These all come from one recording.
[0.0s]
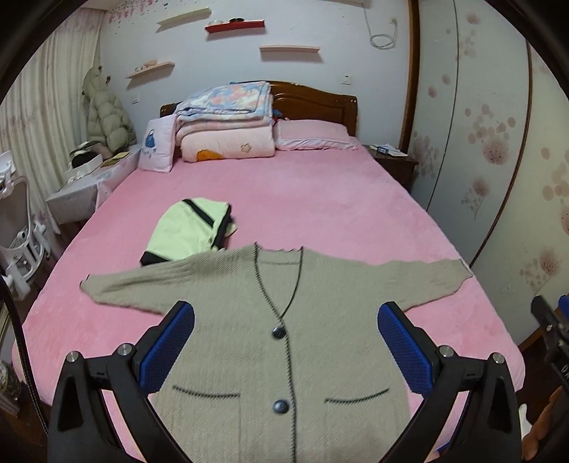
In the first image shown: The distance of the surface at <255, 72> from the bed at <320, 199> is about 1.442m.
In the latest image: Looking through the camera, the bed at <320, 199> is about 0.918m away.
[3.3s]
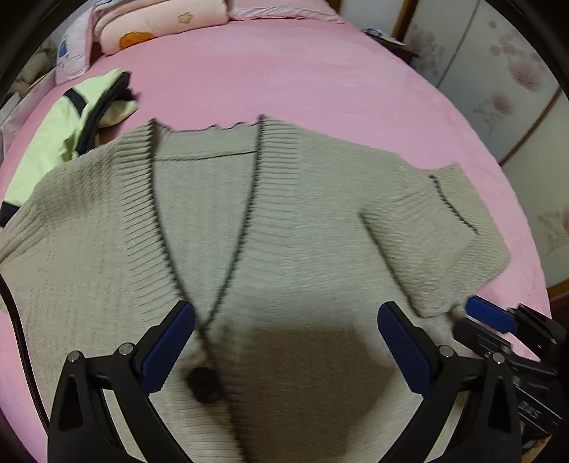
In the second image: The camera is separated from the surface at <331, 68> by 0.381m.
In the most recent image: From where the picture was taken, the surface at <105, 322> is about 0.133m away.
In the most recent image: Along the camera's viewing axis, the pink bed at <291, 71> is 0.349m out.
